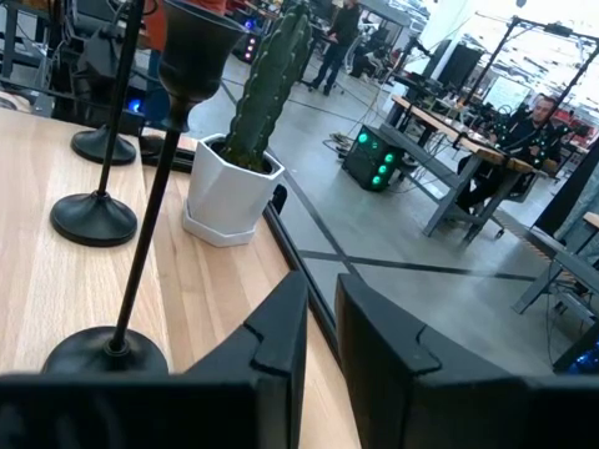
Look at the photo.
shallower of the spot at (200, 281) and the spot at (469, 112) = the spot at (200, 281)
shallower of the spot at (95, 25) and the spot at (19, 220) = the spot at (19, 220)
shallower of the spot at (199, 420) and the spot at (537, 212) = the spot at (199, 420)
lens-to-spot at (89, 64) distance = 523 mm
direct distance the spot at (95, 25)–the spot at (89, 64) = 69 mm
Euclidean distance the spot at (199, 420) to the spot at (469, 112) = 3925 mm
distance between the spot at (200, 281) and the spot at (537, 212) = 4986 mm
